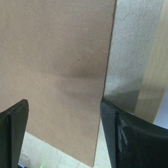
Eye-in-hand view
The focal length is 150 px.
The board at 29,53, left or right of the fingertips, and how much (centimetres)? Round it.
Left 4 centimeters.
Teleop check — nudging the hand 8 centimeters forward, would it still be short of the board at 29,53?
No.
